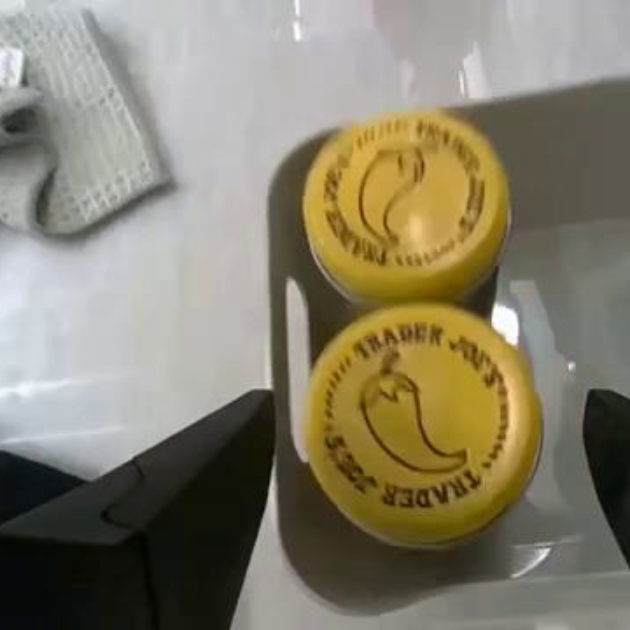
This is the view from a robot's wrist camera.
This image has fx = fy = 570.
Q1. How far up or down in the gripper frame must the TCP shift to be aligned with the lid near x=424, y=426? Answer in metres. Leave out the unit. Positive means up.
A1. -0.003

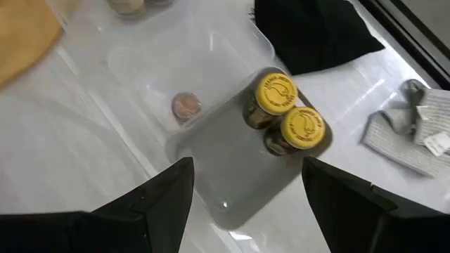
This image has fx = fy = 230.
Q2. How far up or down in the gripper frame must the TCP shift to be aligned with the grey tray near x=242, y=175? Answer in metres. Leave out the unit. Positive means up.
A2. -0.137

